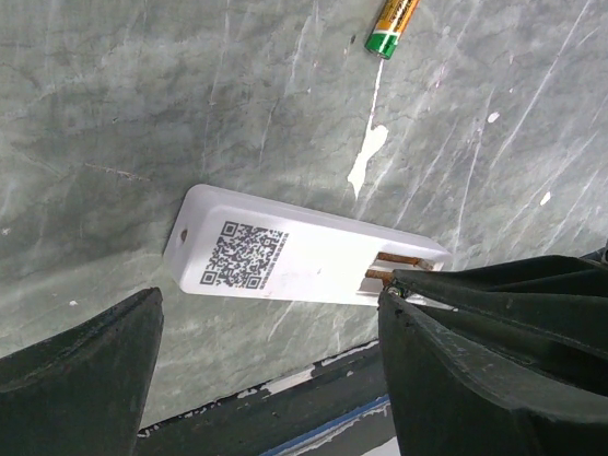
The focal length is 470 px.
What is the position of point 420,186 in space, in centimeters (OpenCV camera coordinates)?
(5.9, -2.1, 24.2)

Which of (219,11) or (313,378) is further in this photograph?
(313,378)

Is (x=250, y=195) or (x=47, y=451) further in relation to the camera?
(x=250, y=195)

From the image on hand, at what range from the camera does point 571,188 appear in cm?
33.8

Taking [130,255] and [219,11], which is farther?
[130,255]

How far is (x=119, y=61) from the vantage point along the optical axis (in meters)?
0.136

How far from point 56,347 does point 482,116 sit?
22.0 cm

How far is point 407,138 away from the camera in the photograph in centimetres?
21.9

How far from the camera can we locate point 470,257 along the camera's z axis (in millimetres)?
305

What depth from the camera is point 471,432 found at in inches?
2.92

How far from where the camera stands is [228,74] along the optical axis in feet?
0.514

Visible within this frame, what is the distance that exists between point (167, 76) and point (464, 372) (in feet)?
0.390

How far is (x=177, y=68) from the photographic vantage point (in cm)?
14.6

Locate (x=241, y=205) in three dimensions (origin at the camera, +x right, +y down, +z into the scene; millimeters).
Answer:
(-22, -8, 164)

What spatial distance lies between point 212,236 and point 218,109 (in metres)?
0.043

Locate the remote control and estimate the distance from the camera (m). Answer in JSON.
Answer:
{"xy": [295, 257], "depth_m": 0.184}

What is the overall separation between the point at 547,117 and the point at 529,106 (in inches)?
0.90

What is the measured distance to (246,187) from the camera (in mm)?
182
